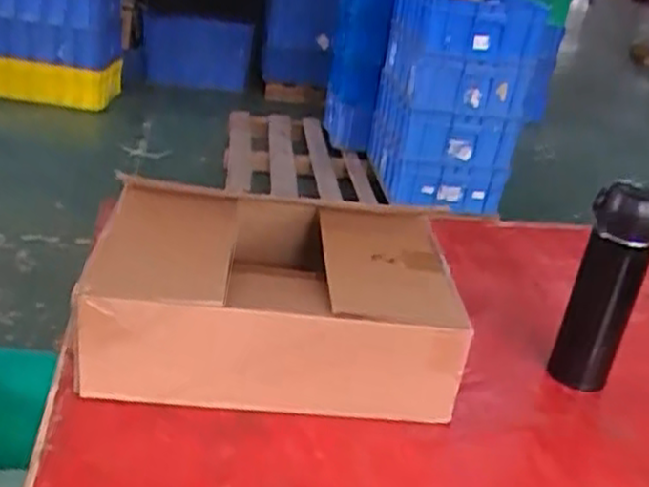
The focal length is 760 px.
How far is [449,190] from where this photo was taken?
2825 millimetres

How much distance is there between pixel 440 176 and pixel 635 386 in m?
2.02

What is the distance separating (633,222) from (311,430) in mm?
360

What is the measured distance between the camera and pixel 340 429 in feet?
2.21

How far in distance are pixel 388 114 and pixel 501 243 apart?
6.004ft

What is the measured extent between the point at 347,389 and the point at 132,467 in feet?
0.65

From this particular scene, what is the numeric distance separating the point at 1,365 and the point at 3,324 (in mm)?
892

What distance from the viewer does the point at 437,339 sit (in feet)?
2.17

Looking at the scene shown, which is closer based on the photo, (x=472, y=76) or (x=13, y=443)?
(x=13, y=443)

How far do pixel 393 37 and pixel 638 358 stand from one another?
6.156ft

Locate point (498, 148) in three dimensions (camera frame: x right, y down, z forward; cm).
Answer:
(60.3, -32.9, 264.5)

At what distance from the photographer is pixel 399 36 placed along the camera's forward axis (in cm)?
251.9

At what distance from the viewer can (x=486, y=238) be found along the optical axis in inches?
43.54

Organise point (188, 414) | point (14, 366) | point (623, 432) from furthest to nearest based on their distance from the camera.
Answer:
point (14, 366) > point (623, 432) > point (188, 414)

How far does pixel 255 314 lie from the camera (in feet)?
2.09

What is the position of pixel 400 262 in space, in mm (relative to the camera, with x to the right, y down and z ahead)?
(74, 18, 747)

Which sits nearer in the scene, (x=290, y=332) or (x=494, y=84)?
(x=290, y=332)

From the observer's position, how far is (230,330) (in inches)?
25.36

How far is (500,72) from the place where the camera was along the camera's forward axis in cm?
257.0

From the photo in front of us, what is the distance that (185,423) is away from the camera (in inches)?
25.69

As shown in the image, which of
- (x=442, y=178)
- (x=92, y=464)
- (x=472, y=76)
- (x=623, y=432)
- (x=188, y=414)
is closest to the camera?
(x=92, y=464)

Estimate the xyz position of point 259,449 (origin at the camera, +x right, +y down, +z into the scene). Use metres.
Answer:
(-0.055, 0.173, 0.639)

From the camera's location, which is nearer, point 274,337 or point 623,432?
point 274,337
